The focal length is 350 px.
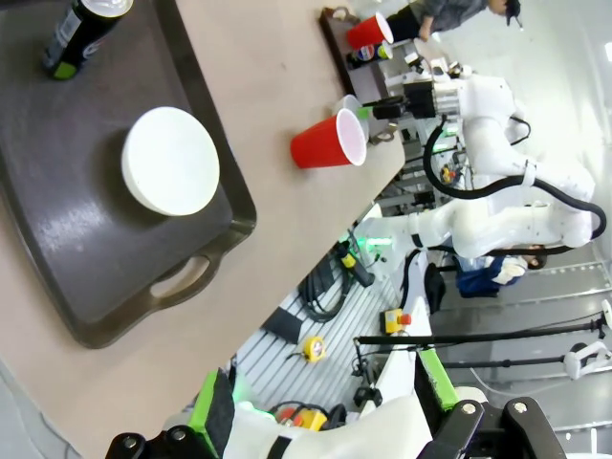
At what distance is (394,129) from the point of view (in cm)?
102.2

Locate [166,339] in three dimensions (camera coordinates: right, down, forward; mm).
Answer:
(-153, 116, 351)

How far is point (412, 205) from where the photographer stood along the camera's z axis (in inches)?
115.05

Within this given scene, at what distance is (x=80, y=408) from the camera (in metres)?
0.25

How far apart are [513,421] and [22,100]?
39.9 centimetres

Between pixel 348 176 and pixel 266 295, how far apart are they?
0.39 metres

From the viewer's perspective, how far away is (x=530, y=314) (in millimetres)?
3557

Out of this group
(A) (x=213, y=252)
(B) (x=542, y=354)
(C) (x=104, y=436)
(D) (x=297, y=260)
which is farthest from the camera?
(B) (x=542, y=354)

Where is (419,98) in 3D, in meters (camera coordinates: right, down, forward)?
(0.235, -0.283, 0.655)

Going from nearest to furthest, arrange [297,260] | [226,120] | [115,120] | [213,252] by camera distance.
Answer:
[115,120]
[213,252]
[226,120]
[297,260]

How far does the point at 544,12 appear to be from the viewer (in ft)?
9.84

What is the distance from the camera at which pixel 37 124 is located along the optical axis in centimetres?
24.4

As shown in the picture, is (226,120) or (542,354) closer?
(226,120)

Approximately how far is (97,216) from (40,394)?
0.594ft

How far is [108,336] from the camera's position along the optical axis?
0.902 ft

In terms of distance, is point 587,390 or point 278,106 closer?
point 278,106

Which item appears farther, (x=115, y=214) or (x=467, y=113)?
(x=467, y=113)

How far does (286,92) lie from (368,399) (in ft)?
2.80

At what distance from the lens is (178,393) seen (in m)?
0.35

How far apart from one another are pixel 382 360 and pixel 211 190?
37.75 inches

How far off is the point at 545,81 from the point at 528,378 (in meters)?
3.64

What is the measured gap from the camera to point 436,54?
8.098ft

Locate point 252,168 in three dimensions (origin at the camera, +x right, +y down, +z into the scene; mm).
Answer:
(-79, -98, 507)
